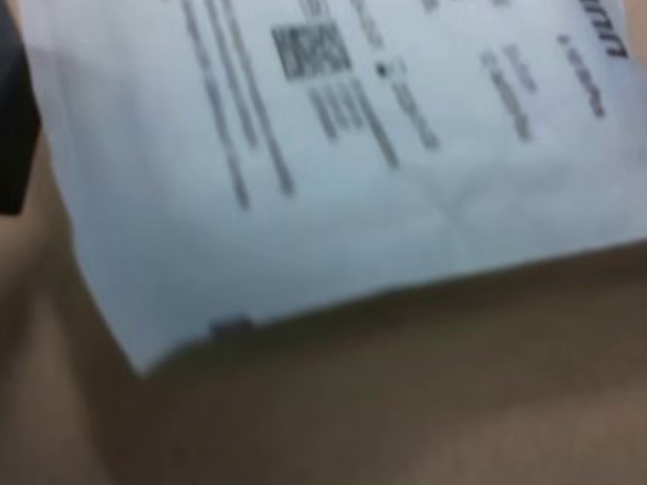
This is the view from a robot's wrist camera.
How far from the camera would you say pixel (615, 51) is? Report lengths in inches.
4 inches.
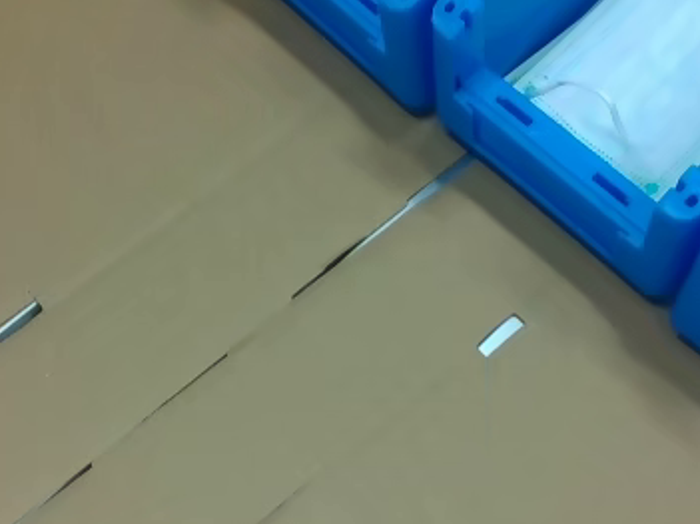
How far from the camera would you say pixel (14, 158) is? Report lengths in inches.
25 inches.
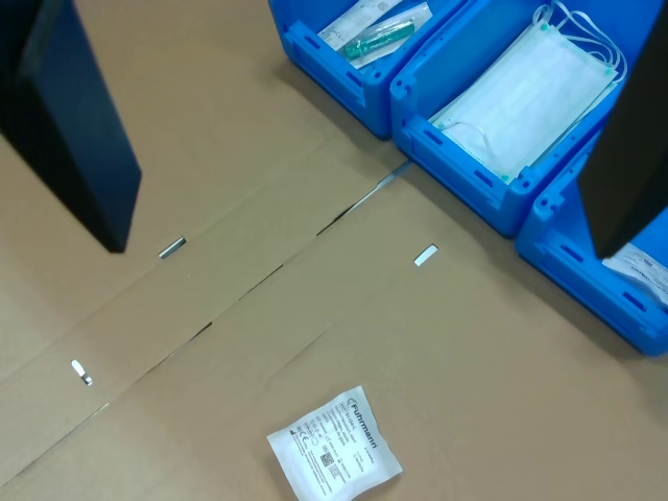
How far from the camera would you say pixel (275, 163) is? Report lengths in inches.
25 inches.
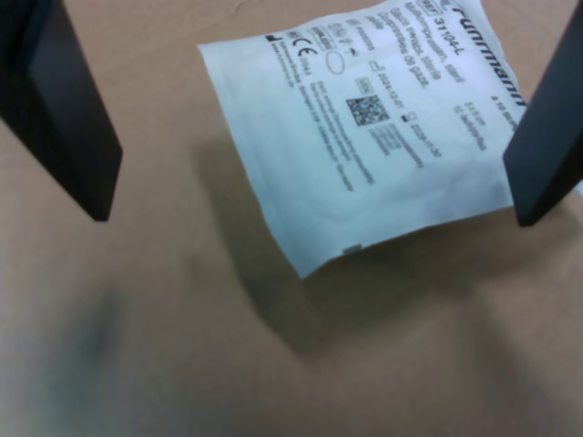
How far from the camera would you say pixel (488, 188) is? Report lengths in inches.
5 inches.
